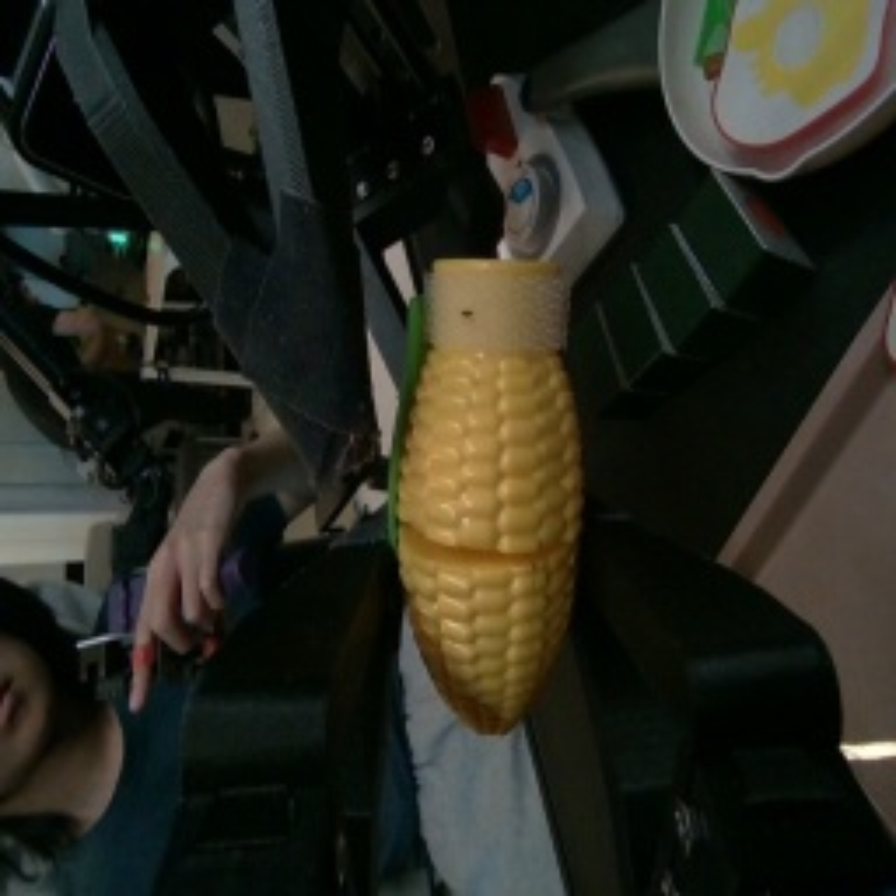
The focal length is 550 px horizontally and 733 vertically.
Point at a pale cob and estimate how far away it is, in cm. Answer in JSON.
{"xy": [491, 491], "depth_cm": 8.9}
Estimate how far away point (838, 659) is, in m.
0.200
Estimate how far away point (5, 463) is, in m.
3.484
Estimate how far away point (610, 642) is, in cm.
11.7
